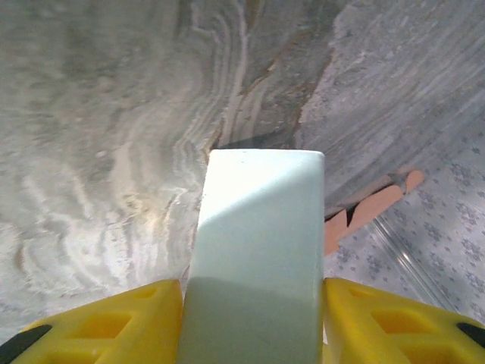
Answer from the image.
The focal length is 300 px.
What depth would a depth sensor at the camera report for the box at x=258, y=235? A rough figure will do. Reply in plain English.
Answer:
Roughly 88 millimetres.
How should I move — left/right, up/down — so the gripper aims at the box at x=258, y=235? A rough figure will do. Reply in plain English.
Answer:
Adjust 2 millimetres to the right and 20 millimetres up.
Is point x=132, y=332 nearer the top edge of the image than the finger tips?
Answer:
No.
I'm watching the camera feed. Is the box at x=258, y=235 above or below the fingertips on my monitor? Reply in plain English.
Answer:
In the 2D image, the box at x=258, y=235 is above the fingertips.
